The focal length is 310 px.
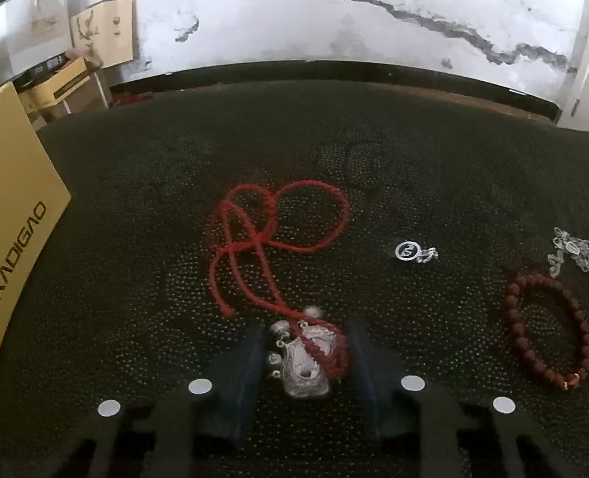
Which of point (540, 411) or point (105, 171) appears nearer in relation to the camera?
point (540, 411)

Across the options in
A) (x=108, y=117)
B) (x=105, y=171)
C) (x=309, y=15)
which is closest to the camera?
(x=105, y=171)

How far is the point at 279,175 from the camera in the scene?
0.192 meters

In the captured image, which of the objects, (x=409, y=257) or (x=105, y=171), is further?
(x=105, y=171)

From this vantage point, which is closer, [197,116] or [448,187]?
[448,187]

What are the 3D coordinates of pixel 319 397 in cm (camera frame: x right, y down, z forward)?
(1.0, 6.2, 10.9)

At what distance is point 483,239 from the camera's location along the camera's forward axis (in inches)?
6.05

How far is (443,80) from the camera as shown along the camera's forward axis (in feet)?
3.992

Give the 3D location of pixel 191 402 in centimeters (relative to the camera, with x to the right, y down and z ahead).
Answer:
(-2.8, 4.3, 6.9)

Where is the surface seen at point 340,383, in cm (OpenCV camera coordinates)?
(1.8, 5.7, 11.1)

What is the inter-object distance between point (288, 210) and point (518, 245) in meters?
0.141

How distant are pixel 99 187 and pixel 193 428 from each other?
0.680ft

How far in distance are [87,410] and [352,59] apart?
1.485 m

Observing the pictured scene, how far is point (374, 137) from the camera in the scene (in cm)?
21.7

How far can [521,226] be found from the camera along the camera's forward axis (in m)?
0.159

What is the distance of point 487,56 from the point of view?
42.06 inches

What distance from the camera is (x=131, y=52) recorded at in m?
1.108

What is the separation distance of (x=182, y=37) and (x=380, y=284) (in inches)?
59.81

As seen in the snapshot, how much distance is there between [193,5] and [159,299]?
57.27 inches

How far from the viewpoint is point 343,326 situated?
12.8cm

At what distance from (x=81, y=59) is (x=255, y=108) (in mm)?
1229

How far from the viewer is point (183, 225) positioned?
170 millimetres

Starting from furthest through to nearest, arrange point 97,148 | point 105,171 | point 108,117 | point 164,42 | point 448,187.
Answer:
point 164,42
point 108,117
point 97,148
point 105,171
point 448,187
